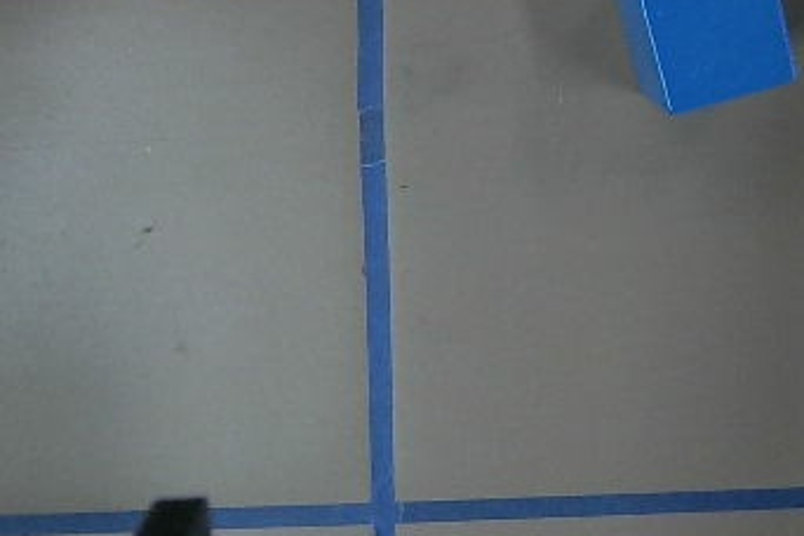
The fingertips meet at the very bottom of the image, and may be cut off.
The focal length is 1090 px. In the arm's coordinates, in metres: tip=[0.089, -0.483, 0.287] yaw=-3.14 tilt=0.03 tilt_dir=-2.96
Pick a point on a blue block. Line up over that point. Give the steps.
Blue block: pixel (704, 22)
Going straight down, the gripper lands at: (464, 188)
Gap right in the picture ≈ 0.086 m
Gap up in the picture ≈ 0.067 m
Picture right, in the arm's axes = (cos(yaw), sin(yaw)) = (cos(-3.14), sin(-3.14)) = (-1.000, -0.002)
Picture up, in the arm's axes = (-sin(yaw), cos(yaw)) = (0.002, -1.000)
Move = gap right * picture right + gap up * picture up = 0.086 * (-1.000, -0.002) + 0.067 * (0.002, -1.000) = (-0.086, -0.067) m
Goal = tip + move = (0.089, -0.483) + (-0.086, -0.067) = (0.003, -0.550) m
Length of the move = sqrt((-0.086)^2 + (-0.067)^2) = 0.109 m
Already lined up (within 0.02 m)? 0.109 >= 0.02, so no
